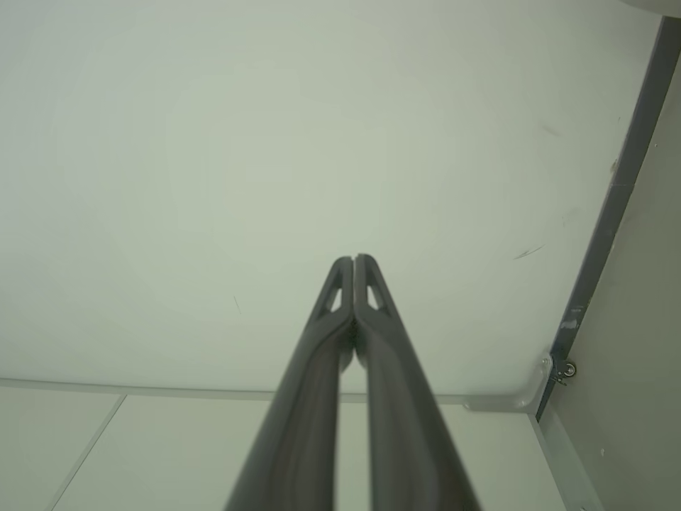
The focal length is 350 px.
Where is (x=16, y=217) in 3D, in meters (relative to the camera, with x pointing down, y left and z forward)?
(-0.090, 0.760, 0.806)

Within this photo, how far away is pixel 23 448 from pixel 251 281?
797 mm

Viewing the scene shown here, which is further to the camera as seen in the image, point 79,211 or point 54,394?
point 54,394

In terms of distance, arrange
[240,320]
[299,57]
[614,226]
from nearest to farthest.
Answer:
[299,57] → [614,226] → [240,320]

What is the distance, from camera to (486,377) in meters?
1.057

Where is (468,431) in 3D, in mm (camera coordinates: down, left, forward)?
(522, -380, 1001)

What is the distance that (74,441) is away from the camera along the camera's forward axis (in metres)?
0.914

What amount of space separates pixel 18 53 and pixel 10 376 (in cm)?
106.3

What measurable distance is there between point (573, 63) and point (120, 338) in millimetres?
1262

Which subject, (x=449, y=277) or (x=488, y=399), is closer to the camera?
(x=449, y=277)

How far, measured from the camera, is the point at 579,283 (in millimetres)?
861

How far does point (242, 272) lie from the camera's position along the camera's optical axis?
871mm

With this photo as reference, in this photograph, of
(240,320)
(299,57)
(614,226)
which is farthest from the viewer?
(240,320)

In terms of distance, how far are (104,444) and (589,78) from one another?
1408mm

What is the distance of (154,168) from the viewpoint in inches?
29.16

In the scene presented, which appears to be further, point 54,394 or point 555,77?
point 54,394

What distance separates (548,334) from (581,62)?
662 mm

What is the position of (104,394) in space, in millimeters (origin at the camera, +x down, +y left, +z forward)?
(439, 748, 1062)

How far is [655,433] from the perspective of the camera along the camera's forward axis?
65.1 centimetres

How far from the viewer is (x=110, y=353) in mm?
1039

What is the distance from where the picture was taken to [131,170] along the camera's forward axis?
2.443 feet

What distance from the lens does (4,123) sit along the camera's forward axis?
2.273 feet

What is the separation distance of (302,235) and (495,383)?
30.24 inches
